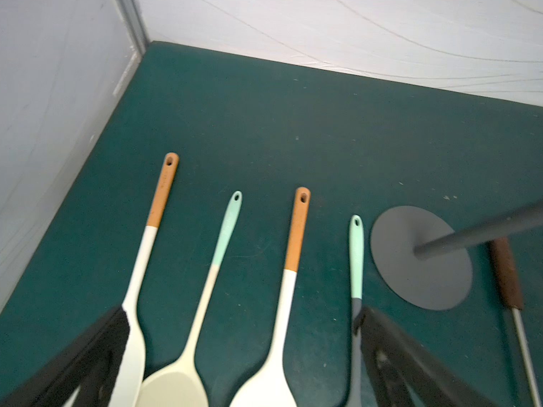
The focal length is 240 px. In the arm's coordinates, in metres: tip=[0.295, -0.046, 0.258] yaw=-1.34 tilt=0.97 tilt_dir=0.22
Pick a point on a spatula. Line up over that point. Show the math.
Spatula: pixel (264, 391)
Going straight down, the gripper lands at: (242, 323)
Gap right in the picture ~ 0.025 m
Gap up in the picture ~ -0.065 m
Picture right, in the arm's axes = (cos(yaw), sin(yaw)) = (cos(-1.34), sin(-1.34)) = (0.229, -0.973)
Picture up, in the arm's axes = (-sin(yaw), cos(yaw)) = (0.973, 0.229)
Move = gap right * picture right + gap up * picture up = 0.025 * (0.229, -0.973) + (-0.065) * (0.973, 0.229) = (-0.058, -0.039) m
New position = tip + move = (0.295, -0.046) + (-0.058, -0.039) = (0.237, -0.085) m
Length of the move = sqrt((-0.058)**2 + (-0.039)**2) = 0.070 m
Lined up to begin with (within 0.02 m)? 0.070 >= 0.02, so no
